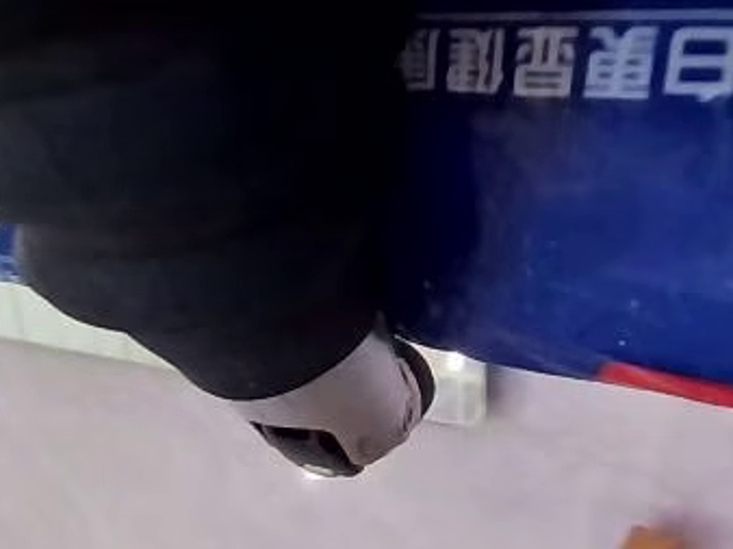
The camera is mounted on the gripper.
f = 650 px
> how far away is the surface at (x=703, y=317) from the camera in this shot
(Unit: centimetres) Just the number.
6.4
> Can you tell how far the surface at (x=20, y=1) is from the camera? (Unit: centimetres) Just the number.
4.3
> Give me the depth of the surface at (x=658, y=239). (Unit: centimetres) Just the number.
6.5
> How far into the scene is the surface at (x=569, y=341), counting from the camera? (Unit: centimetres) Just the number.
7.3
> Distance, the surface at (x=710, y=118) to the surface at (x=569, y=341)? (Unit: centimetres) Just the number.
2.7
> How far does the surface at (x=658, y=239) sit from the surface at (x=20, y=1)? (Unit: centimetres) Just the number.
5.7
